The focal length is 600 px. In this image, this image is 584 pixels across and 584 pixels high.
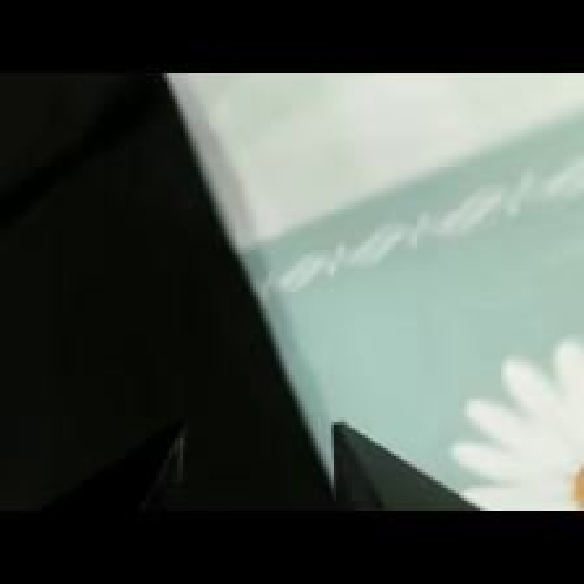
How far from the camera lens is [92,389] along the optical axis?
34.4 centimetres

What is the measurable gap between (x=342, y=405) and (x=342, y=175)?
0.10 m

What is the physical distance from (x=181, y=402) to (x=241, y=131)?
142 millimetres

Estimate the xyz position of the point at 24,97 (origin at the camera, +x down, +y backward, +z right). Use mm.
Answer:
(-122, -323, -123)

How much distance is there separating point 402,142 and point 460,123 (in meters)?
0.02

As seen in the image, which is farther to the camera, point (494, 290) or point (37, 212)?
point (37, 212)

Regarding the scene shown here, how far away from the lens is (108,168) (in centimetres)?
31.1

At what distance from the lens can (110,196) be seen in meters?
0.32

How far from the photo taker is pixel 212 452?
31.9 cm

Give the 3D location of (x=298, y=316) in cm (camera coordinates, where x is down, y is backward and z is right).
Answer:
(-0.4, -27.9, 2.1)

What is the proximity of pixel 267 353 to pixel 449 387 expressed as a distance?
0.09 metres

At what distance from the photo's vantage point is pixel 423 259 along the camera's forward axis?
24.1 cm

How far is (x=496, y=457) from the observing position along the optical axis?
0.820 feet

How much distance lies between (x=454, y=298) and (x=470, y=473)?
0.08 m

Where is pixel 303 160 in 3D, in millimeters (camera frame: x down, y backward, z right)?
(-70, -254, 21)

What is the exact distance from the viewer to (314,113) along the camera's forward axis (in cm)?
24.6

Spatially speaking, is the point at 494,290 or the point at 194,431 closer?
the point at 494,290

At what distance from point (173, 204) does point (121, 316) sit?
7.2 centimetres

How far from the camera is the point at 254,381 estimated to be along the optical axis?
0.992ft

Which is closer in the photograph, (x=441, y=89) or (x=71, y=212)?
(x=441, y=89)

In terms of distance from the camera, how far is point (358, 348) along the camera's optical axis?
0.27m
